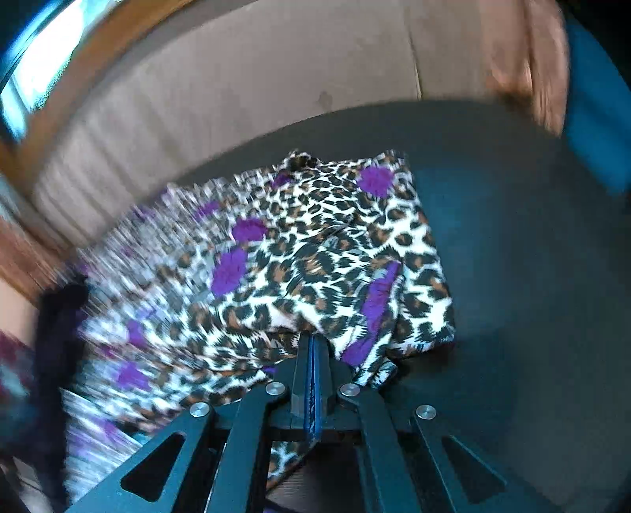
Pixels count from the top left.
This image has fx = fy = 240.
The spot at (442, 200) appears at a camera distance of 17.2 cm.
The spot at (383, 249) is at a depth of 14.5 cm.
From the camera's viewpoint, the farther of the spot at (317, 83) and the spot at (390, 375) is the spot at (317, 83).
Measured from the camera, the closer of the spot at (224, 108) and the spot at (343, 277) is the spot at (343, 277).
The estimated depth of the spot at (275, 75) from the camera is 32.3 cm.
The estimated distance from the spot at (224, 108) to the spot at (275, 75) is 11.9 cm.
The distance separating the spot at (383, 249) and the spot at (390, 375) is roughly 7.5 cm.
